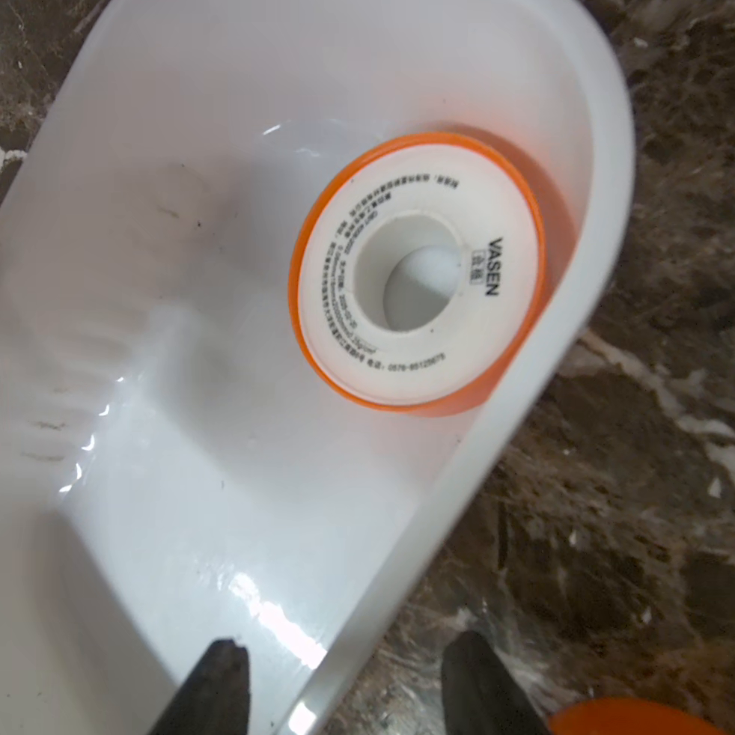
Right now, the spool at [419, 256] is 9.9 cm from the gripper tips.
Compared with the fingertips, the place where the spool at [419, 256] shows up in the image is higher.
